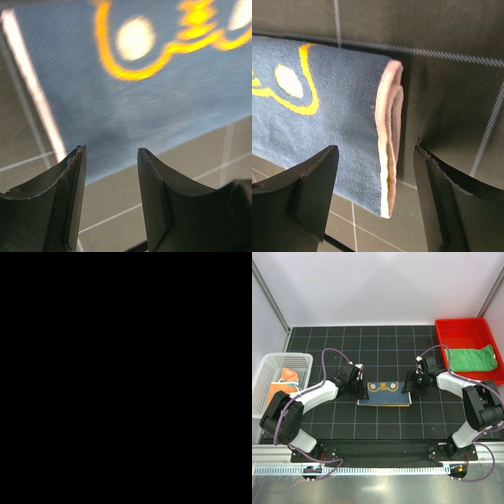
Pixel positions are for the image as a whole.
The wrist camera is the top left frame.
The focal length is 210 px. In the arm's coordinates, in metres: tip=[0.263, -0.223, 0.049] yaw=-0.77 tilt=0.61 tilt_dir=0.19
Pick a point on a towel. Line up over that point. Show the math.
Towel: at (158, 88)
Spot straight below the gripper: (103, 142)
Gap right in the picture ≈ 0.049 m
Gap up in the picture ≈ 0.039 m
Picture right, in the arm's axes = (cos(yaw), sin(yaw)) = (cos(-0.77), sin(-0.77)) = (0.718, -0.696)
Picture up, in the arm's axes = (-sin(yaw), cos(yaw)) = (0.696, 0.718)
Move = gap right × picture right + gap up × picture up = 0.049 × (0.718, -0.696) + 0.039 × (0.696, 0.718) = (0.062, -0.006) m
Goal = tip + move = (0.263, -0.223) + (0.062, -0.006) = (0.325, -0.229) m
Length of the move = √(0.062² + (-0.006)²) = 0.062 m
Lined up to begin with (within 0.02 m)? 0.062 ≥ 0.02, so no
